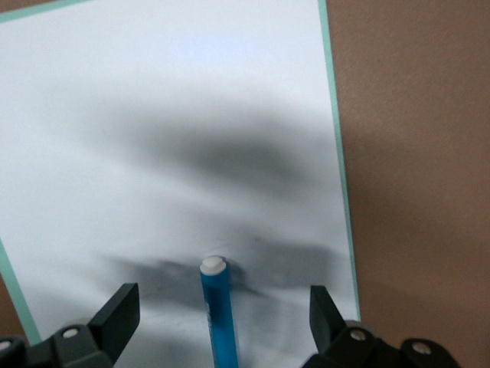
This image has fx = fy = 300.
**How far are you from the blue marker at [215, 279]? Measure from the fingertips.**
1.1 centimetres

